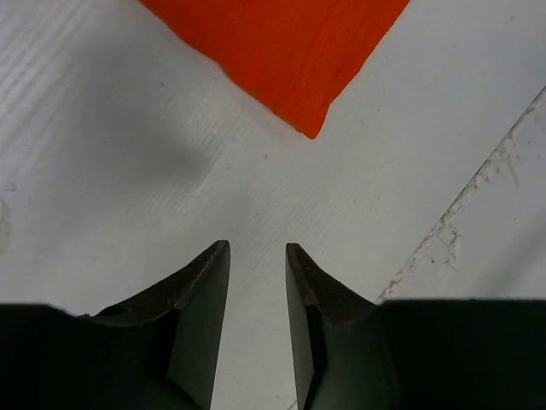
Query: From the camera's point of view, is the spot at x=380, y=374 or the orange t-shirt at x=290, y=51 farther away?
1. the orange t-shirt at x=290, y=51
2. the spot at x=380, y=374
Result: 1
Query: please estimate depth for the spot at x=392, y=59
1. 224 millimeters
2. 458 millimeters
3. 934 millimeters
4. 110 millimeters
Result: 1
Query: Checking: how far is the spot at x=28, y=295 from my camera right now?
1. 287 millimeters
2. 463 millimeters
3. 747 millimeters
4. 178 millimeters
Result: 4
Query: Distance between the orange t-shirt at x=290, y=51 and the spot at x=421, y=128 please
1. 44 millimeters
2. 77 millimeters
3. 136 millimeters
Result: 3
Query: How far are the spot at x=310, y=282 and the spot at x=380, y=374 from each other?
1. 198 millimeters
2. 25 millimeters
3. 99 millimeters
4. 49 millimeters
Result: 4
